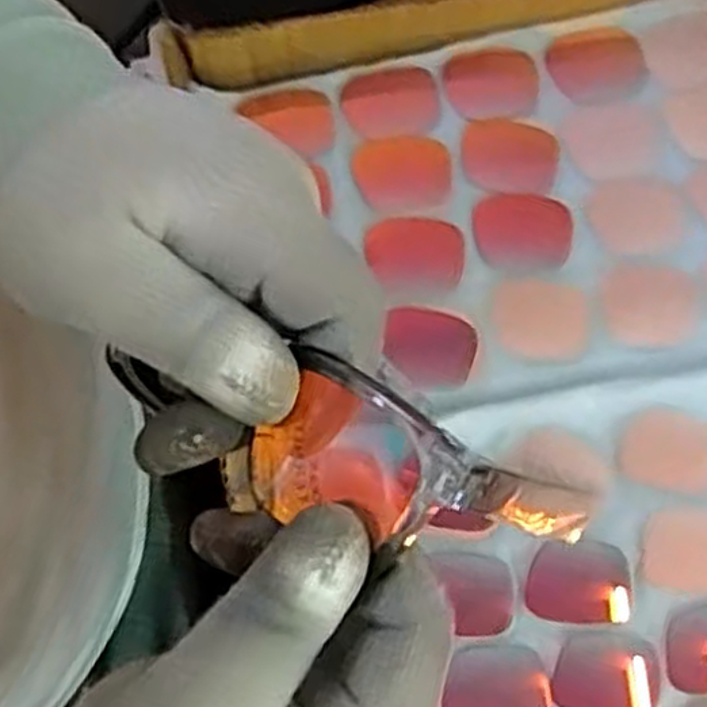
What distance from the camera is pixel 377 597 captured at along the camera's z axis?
0.234m

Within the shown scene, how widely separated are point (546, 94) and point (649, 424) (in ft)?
0.604

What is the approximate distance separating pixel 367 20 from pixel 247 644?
37.1cm

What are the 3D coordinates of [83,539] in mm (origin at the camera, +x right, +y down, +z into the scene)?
(-109, 76, 396)

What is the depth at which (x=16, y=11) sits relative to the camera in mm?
268

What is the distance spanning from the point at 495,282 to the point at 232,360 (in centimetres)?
28.4

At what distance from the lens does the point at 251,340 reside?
0.244 meters

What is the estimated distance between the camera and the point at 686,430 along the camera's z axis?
477 mm

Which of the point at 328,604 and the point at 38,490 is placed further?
the point at 38,490

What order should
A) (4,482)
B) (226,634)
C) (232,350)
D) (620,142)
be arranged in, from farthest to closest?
(620,142), (4,482), (232,350), (226,634)

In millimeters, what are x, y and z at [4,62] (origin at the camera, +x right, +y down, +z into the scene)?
(-88, -72, 261)

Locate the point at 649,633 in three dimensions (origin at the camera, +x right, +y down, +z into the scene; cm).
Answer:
(13.9, 13.1, 45.0)

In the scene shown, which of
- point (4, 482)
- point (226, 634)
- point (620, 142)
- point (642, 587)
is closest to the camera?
point (226, 634)

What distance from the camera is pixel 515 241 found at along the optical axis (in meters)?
0.508

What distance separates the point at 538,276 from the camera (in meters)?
0.503

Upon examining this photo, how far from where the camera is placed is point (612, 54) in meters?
0.546

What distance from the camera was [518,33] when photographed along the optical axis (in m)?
0.540

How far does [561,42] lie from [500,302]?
0.492ft

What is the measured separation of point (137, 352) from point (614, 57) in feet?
1.271

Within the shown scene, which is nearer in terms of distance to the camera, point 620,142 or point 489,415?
point 489,415

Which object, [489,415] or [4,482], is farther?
[489,415]

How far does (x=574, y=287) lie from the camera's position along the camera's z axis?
0.498 metres

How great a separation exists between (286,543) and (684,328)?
32.9 cm
